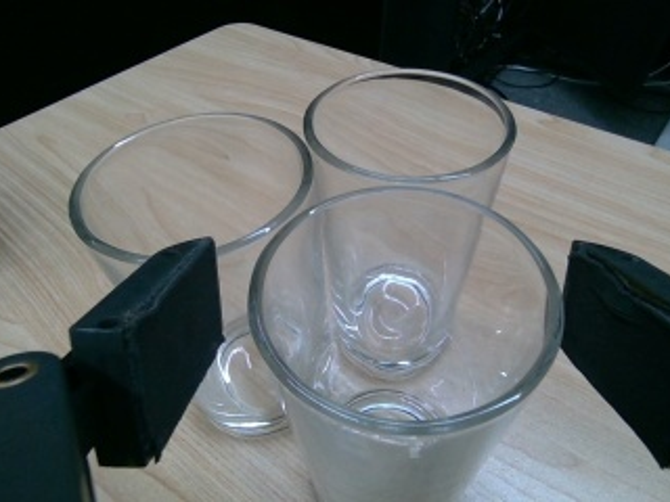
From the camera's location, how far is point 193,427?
18.7 centimetres

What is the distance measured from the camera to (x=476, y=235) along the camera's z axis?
0.114 meters

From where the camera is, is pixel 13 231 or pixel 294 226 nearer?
pixel 294 226

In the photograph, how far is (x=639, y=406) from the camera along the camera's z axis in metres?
0.074

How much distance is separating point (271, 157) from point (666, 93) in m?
1.867

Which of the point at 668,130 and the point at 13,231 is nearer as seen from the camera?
the point at 13,231

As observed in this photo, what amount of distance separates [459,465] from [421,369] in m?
0.101

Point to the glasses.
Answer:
[403,346]

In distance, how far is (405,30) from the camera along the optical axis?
1.328 meters

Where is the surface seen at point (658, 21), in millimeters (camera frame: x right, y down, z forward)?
(854, -606, 1157)

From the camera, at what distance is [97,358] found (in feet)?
0.212

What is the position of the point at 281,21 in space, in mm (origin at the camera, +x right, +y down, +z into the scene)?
(-153, -663, 1315)

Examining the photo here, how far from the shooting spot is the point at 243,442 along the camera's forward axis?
0.182 meters

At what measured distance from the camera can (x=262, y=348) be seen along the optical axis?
8.5 cm

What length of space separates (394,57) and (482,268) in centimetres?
142.6

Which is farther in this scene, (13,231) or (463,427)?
(13,231)

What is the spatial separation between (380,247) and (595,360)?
6.4cm

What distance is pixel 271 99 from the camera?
1.187ft
